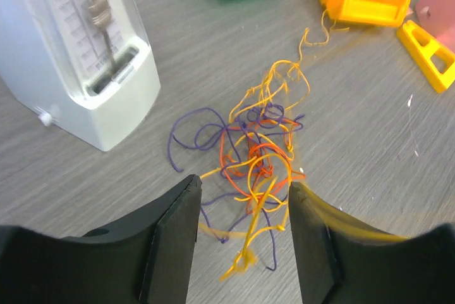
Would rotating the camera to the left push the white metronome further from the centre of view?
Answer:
No
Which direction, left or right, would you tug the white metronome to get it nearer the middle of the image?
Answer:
Right
